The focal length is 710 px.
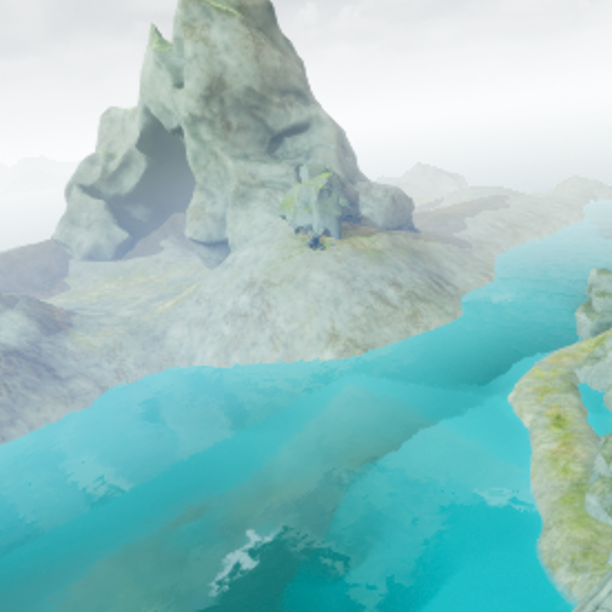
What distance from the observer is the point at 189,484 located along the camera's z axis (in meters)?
41.5

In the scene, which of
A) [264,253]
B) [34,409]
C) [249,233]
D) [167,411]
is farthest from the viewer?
[249,233]

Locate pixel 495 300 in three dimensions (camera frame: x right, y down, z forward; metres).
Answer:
(16.02, -0.42, 58.07)

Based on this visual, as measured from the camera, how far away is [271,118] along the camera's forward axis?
2579 inches

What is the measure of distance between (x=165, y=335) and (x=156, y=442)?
38.1ft

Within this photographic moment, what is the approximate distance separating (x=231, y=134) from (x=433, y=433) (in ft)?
124

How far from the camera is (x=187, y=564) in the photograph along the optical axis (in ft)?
116

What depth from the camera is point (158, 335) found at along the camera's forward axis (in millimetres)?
53250

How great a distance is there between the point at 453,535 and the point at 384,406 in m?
17.9

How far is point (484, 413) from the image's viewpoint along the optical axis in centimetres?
3757

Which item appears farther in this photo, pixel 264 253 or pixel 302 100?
pixel 302 100

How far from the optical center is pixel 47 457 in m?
42.0

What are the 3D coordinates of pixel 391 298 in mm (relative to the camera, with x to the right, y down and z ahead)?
(6551, -524, 52590)

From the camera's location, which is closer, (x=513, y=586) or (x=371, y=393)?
(x=513, y=586)

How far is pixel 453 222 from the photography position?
79.0 meters

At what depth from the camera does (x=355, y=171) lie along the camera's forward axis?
218ft

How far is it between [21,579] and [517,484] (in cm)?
2459

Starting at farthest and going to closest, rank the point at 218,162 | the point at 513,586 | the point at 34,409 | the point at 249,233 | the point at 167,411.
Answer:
the point at 218,162
the point at 249,233
the point at 167,411
the point at 34,409
the point at 513,586

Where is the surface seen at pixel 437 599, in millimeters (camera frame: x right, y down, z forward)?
(4473, 9851, 23112)

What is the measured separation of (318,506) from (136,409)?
15.1 meters

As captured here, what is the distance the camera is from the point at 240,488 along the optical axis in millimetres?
40463

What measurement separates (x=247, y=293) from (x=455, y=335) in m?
15.7
